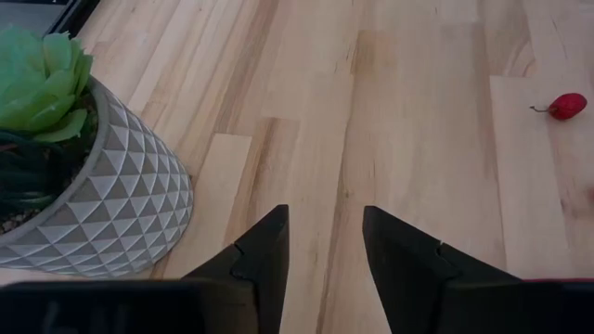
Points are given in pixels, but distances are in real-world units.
Prompt: Can you measure the spot at (x=498, y=208) to the spot at (x=458, y=94)?
Response: 123 millimeters.

Prompt: Can you measure the spot at (x=539, y=136) to the spot at (x=243, y=37)?
Response: 339 millimeters.

Prompt: Can you measure the spot at (x=374, y=80) to the spot at (x=544, y=263)?
Response: 223 millimeters.

Prompt: Determine whether the spot at (x=19, y=181) or the spot at (x=498, y=208) is closer to the camera.
Response: The spot at (x=19, y=181).

Prompt: camera to the spot at (x=458, y=94) distance pls
Response: 306 millimeters.

Prompt: Can you tell how far the spot at (x=243, y=37) is from the camera?
Response: 377 millimeters.

Prompt: Give the depth of the spot at (x=539, y=136) relative to the camera.
Response: 277 millimeters.

